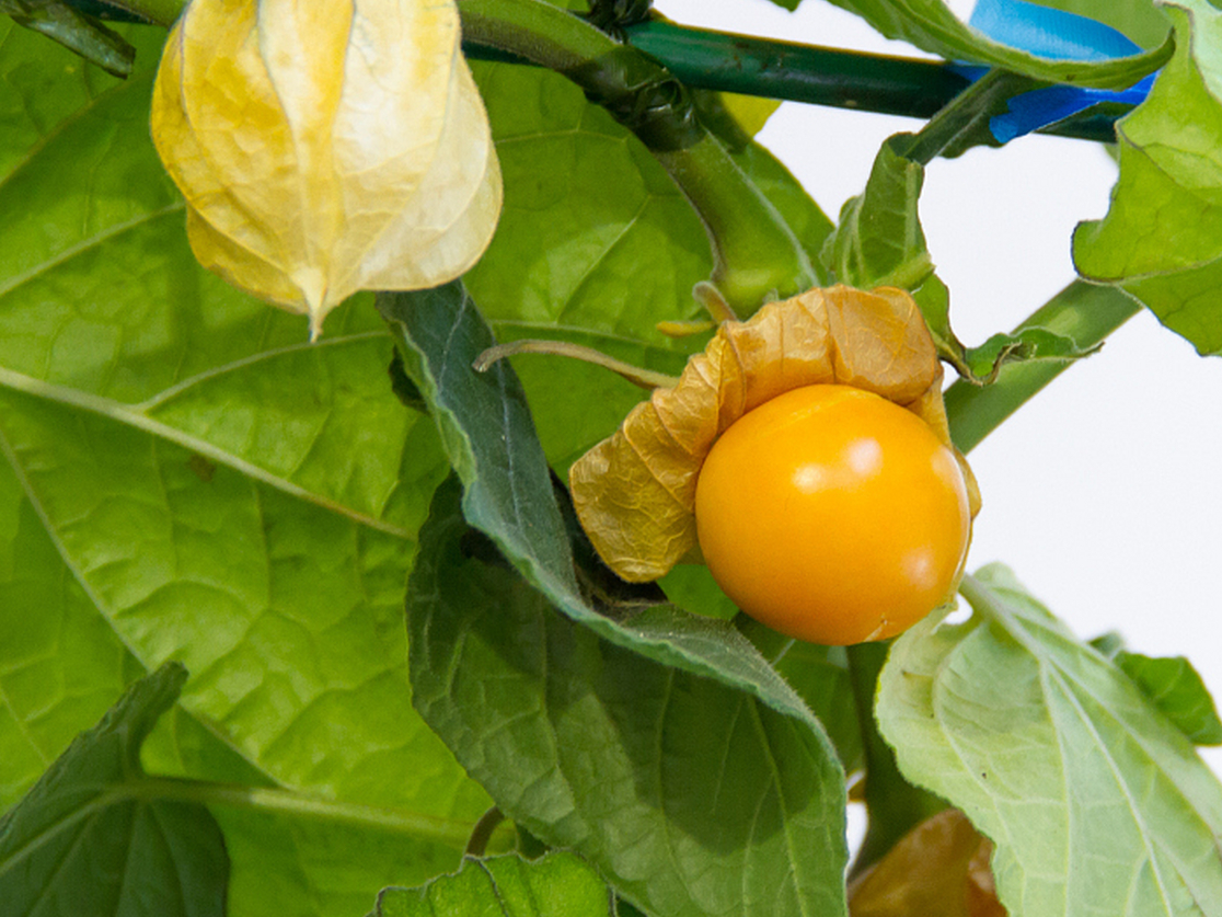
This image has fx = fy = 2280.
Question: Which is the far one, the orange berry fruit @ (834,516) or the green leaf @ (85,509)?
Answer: green leaf

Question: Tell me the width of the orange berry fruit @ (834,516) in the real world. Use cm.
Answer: 1.8

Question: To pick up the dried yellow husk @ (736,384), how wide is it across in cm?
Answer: 2.7

